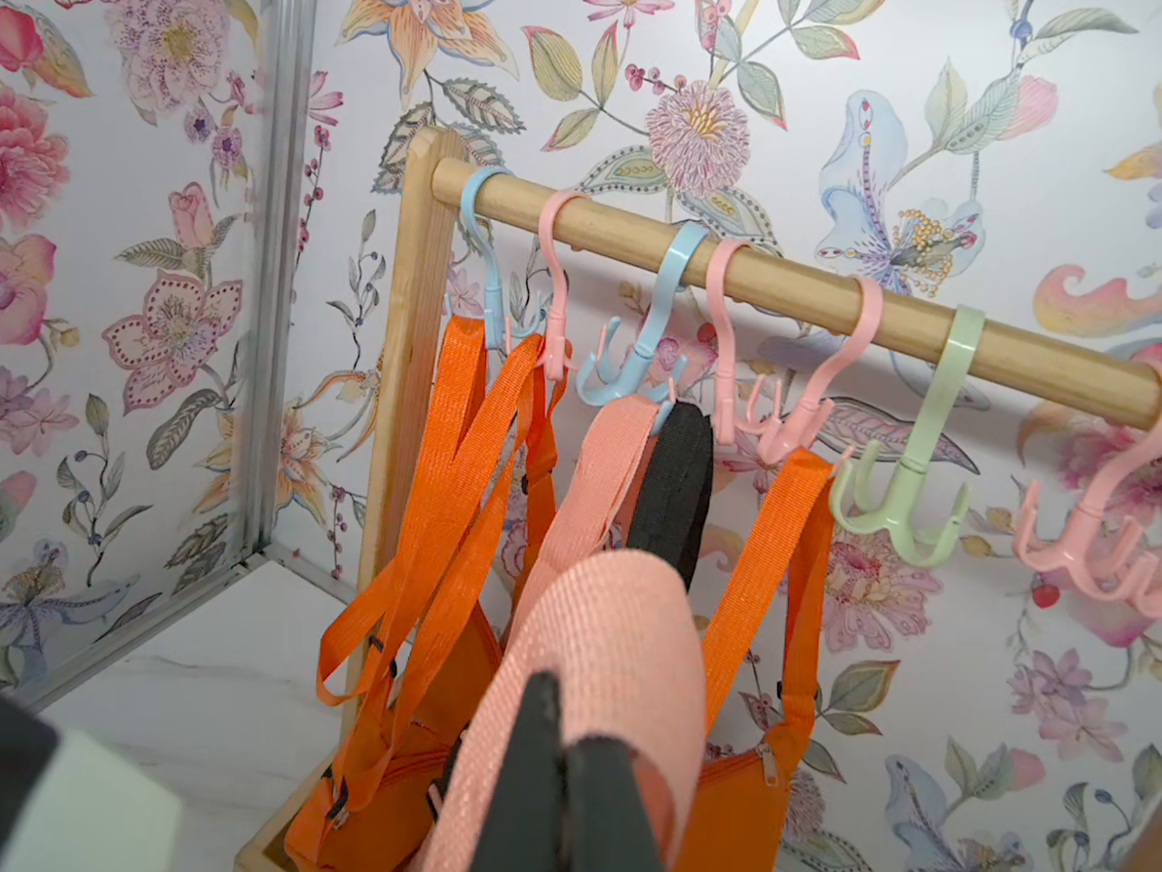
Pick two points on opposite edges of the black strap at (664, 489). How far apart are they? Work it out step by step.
True size ≈ 4.4 cm
Opposite edges: (640, 483), (709, 501)
Size in the image = √((709 - 640)² + (501 - 483)²) = 71 px
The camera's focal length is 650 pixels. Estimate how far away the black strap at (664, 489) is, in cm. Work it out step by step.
Distance from the camera = focal length × true size / size in the image = 650 × 4.4 / 71 = 40.3 cm
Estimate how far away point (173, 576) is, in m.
0.831
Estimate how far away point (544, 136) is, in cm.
66.6
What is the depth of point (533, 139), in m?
0.671
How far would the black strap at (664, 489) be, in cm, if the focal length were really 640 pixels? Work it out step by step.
Distance from the camera = focal length × true size / size in the image = 640 × 4.4 / 71 = 39.7 cm
